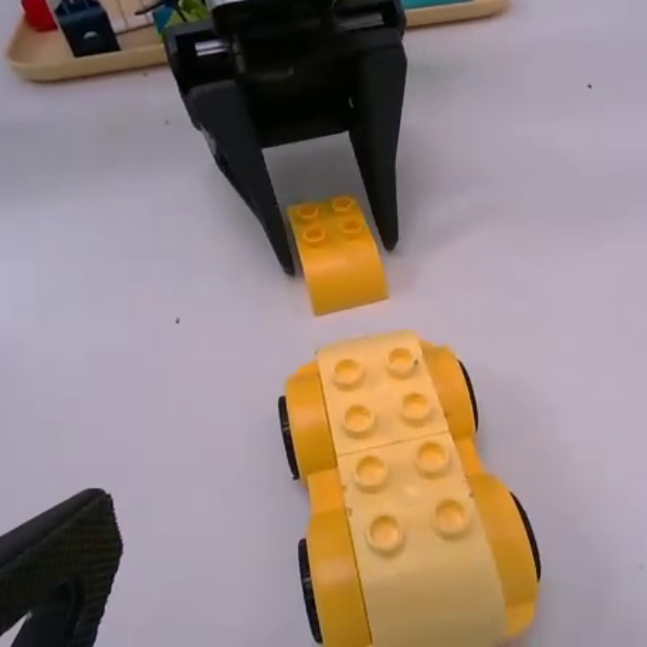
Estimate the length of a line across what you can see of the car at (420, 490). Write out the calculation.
Physical size ≈ 5.4 cm
Opposite edges: (309, 502), (501, 483)
Size in pixels = √((501 − 309)² + (502 − 483)²) = 193 px
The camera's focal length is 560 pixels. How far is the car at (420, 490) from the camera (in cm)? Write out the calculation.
Depth = focal length × physical size ÷ size in pixels = 560 × 5.4 ÷ 193 = 15.7 cm
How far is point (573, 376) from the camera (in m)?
0.21
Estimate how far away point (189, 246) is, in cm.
26.6
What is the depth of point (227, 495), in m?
0.18
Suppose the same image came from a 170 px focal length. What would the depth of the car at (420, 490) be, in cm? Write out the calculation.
Depth = focal length × physical size ÷ size in pixels = 170 × 5.4 ÷ 193 = 4.8 cm
